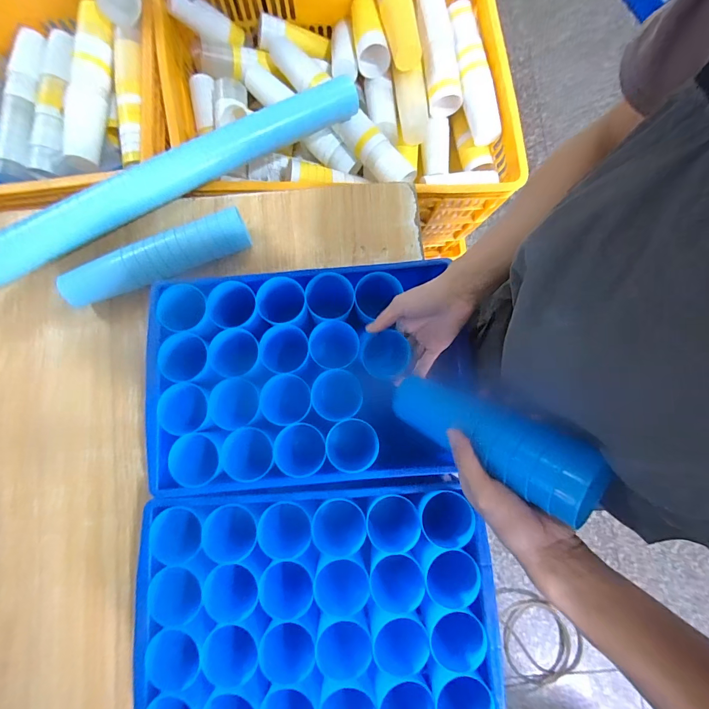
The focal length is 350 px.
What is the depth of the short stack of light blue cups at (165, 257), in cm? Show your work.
Opposite edges: (59, 295), (246, 225)
Actual span ≈ 30.8 cm
Apparent span = √((246 - 59)² + (295 - 225)²) = 200 px
Depth = focal length · actual span / apparent span = 350 · 30.8 / 200 = 53.9 cm
